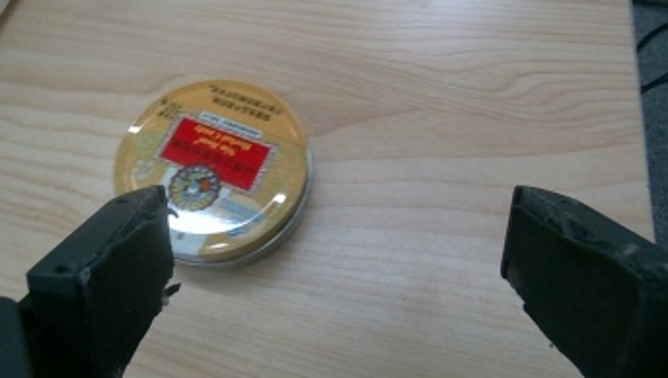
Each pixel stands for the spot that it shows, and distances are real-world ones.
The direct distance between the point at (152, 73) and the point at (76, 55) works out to 4cm.
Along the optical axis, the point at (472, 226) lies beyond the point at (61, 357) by 10cm.
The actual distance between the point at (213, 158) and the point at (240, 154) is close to 1cm.
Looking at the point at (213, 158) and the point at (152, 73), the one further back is the point at (152, 73).
